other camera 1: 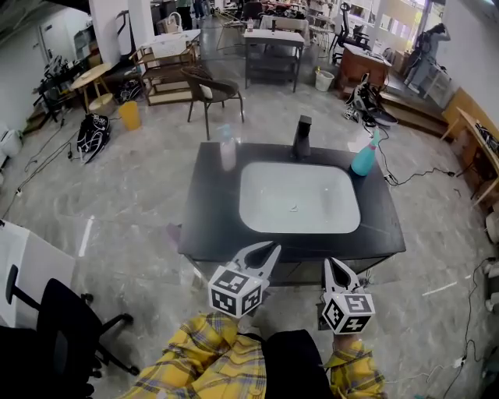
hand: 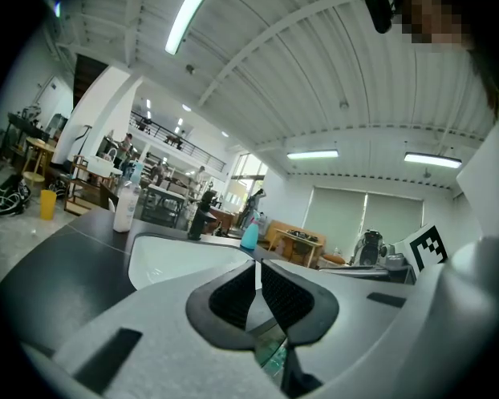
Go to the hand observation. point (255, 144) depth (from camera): 11.5 feet
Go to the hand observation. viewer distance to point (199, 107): 7.5 feet
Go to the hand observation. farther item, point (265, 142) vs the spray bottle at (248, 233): point (265, 142)
